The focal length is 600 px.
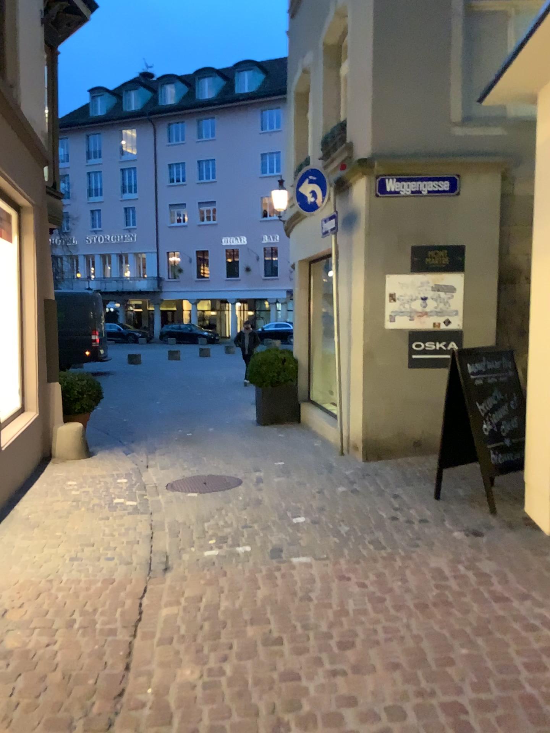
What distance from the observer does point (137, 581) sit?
3.47m

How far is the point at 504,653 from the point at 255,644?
1065mm

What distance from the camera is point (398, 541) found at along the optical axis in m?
3.97

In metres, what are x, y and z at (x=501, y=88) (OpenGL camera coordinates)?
(1.56, 1.85, -4.14)

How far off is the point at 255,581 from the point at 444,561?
1139 mm

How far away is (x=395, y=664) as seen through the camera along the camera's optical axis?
8.14 ft

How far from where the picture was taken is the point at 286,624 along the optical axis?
288 cm

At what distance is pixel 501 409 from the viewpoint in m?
4.82

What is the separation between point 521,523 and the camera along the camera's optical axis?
4.25m

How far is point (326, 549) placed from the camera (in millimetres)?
3865

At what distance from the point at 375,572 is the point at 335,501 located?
135cm

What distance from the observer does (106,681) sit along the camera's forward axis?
96.0 inches

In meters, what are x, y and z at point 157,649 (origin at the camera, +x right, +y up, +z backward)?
(-0.52, -1.30, -2.69)

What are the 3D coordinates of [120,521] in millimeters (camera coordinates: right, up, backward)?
(-1154, -1223, -4543)

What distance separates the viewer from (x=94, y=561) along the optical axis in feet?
12.4
